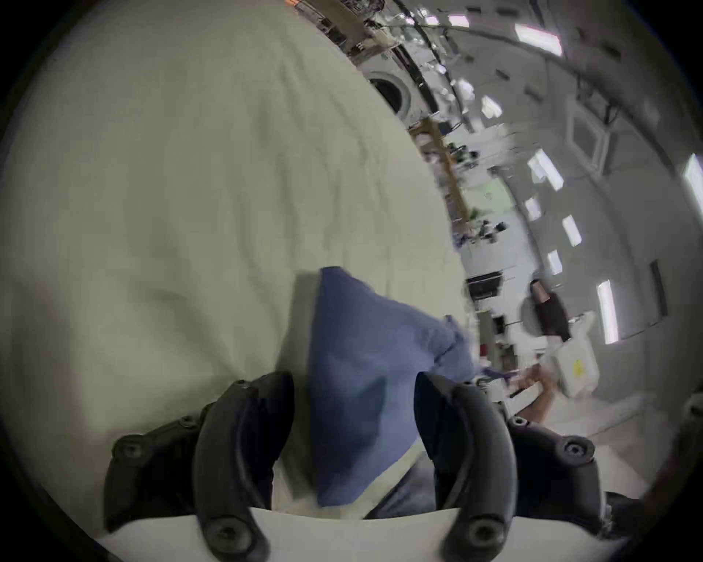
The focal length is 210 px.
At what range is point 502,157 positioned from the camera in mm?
4930

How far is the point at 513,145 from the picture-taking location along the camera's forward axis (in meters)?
4.421

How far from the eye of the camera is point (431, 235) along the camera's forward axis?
1.672 ft

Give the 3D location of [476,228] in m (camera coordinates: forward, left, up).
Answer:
(3.709, -2.565, 1.089)

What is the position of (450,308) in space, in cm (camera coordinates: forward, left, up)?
(56.9, -29.0, -8.1)

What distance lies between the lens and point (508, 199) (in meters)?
4.117

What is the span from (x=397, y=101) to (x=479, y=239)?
11.600ft

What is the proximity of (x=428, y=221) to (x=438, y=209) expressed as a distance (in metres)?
0.357

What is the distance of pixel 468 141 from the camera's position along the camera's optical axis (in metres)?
5.012

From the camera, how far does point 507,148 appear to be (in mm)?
4589

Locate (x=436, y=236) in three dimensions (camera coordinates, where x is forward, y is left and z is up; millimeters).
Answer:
(573, -248, 131)

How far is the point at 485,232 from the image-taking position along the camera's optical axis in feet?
11.881

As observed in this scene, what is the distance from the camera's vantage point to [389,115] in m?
0.534

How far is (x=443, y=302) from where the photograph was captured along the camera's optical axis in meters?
0.497

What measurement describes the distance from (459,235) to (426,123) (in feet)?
11.295

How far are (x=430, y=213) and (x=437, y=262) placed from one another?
17.4 cm
